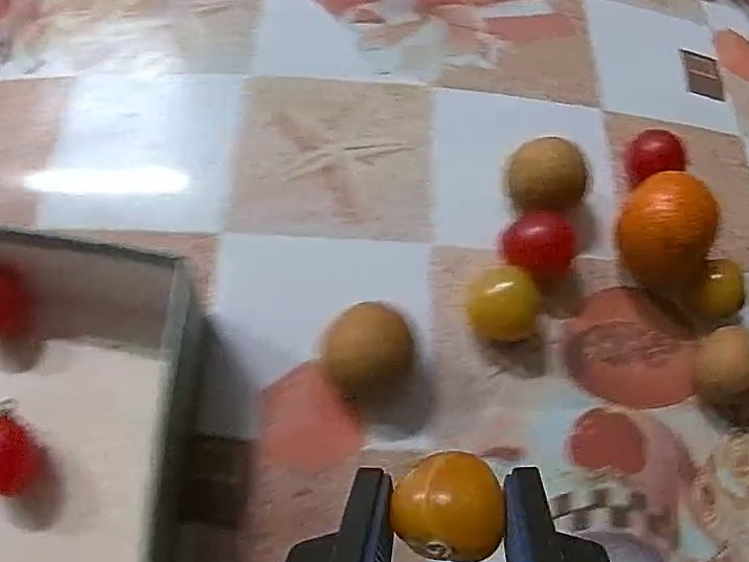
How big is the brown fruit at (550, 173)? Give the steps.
Real size ≈ 2.6 cm
Opposite edges: (505, 173), (588, 173)
Size in pixels = 588 - 505 = 83 px
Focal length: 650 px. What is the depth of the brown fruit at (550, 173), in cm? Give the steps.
Distance from the camera = focal length · real size / size in pixels = 650 · 2.6 / 83 = 20.4 cm
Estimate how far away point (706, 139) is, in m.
0.240
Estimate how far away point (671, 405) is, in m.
0.200
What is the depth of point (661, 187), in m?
0.188
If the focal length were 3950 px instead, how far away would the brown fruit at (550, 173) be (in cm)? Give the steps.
Distance from the camera = focal length · real size / size in pixels = 3950 · 2.6 / 83 = 123.7 cm
